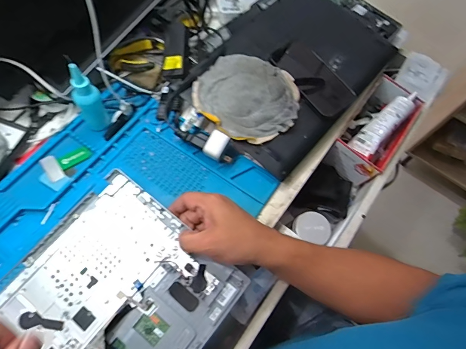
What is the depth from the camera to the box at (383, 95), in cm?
60.0
